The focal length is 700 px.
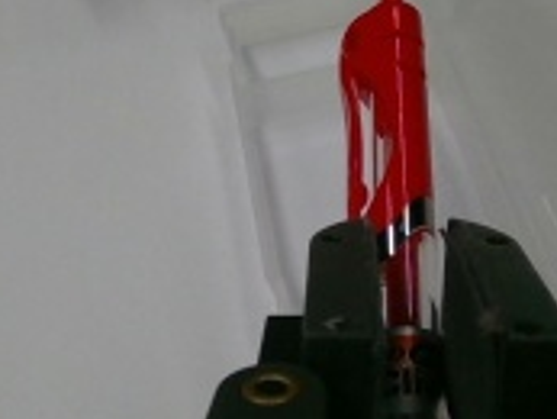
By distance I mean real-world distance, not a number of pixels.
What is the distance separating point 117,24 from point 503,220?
177 mm

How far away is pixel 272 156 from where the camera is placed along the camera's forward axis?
23.9 cm

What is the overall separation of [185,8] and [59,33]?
2.06 inches

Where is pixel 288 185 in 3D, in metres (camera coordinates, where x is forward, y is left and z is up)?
(0.232, -0.004, 0.008)

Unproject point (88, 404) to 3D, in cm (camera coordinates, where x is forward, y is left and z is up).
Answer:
(20.0, 5.3, -5.5)

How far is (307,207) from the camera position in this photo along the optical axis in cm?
22.5

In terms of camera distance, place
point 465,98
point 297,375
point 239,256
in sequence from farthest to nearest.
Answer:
point 465,98
point 239,256
point 297,375

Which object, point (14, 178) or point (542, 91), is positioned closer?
point (542, 91)

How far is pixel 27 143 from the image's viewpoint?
263 millimetres

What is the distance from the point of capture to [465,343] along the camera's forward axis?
80 mm

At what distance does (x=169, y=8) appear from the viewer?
0.963ft

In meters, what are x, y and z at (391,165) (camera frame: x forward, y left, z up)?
(0.099, -0.016, 0.006)

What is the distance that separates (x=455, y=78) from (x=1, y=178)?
0.538ft

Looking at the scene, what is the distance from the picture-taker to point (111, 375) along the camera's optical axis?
20.4 centimetres

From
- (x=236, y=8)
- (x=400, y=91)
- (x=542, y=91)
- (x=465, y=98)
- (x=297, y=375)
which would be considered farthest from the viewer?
(x=236, y=8)

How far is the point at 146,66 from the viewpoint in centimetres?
27.5

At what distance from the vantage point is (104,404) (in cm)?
19.9

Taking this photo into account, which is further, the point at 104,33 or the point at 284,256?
the point at 104,33

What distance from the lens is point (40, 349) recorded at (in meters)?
0.21

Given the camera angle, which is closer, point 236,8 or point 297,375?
point 297,375

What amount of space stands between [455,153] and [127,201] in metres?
0.11

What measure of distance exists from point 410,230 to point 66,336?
0.15 meters

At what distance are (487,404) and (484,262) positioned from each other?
20 mm
